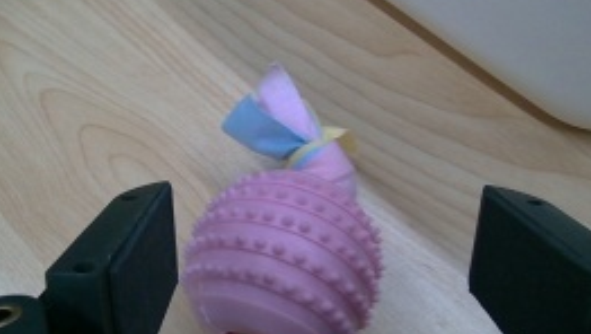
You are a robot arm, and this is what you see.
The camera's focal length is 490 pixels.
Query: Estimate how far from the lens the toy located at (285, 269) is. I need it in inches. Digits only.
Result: 4.6
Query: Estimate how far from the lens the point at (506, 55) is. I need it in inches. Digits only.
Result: 7.8
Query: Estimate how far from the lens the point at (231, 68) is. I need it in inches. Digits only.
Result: 8.8
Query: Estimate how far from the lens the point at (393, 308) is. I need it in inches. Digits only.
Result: 6.5
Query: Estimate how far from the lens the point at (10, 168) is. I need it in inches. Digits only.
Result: 7.7
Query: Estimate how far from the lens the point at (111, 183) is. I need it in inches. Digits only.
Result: 7.6
